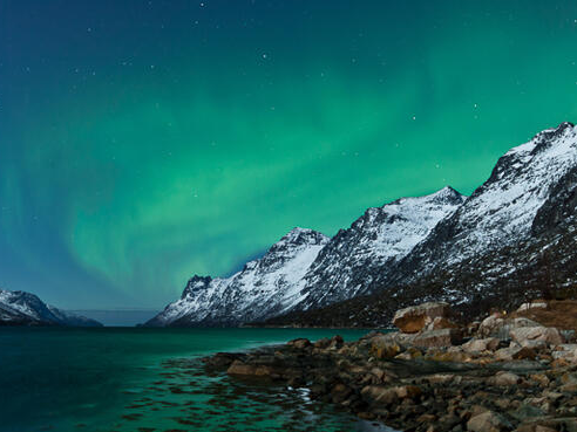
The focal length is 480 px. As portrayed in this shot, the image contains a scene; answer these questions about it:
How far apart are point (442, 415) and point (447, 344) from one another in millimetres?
29145

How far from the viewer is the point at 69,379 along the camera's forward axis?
1527 inches

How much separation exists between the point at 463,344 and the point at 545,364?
45.1 feet

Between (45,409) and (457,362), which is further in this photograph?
(457,362)

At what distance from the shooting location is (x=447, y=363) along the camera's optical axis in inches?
1620

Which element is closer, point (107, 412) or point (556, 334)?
point (107, 412)

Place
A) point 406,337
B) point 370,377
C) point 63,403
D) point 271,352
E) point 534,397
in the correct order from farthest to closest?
point 271,352, point 406,337, point 370,377, point 63,403, point 534,397

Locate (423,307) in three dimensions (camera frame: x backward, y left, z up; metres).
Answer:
(-66.74, -18.30, -12.67)

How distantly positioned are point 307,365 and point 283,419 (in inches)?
949

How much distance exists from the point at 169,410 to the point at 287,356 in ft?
109

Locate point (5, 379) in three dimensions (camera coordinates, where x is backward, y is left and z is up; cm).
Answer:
(-3803, 2411, -1401)

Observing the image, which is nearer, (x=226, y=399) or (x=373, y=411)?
(x=373, y=411)

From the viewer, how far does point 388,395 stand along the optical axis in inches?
1000

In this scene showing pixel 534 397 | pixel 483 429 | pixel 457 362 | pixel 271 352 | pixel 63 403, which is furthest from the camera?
pixel 271 352

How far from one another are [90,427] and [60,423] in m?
2.30

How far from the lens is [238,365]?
42373 mm

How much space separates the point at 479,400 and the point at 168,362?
1686 inches

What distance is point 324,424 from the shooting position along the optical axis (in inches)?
851

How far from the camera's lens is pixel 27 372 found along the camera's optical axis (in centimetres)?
4349

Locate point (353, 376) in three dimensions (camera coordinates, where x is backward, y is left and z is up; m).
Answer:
(-36.32, -4.84, -12.27)

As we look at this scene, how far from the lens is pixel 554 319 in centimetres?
5279

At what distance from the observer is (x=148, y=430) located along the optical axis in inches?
796

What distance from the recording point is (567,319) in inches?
2061
